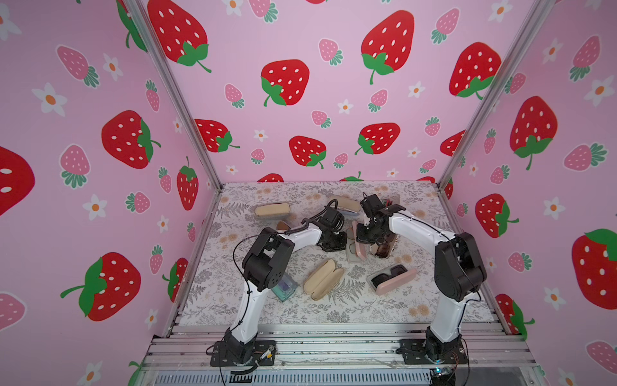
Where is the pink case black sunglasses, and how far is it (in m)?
(382, 281), 0.820 m
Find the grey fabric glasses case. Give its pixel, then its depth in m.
(276, 211), 1.110 m
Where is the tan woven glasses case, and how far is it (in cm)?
(326, 277), 91.3 cm
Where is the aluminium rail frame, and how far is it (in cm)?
(182, 355), 76.2 cm
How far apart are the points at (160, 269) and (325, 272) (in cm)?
58.5
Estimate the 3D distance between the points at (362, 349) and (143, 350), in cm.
71.4
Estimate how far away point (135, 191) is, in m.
0.713
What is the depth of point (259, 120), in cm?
99.6
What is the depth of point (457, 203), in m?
1.143
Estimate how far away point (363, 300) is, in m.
0.863
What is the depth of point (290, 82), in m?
0.888
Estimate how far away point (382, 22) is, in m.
0.742
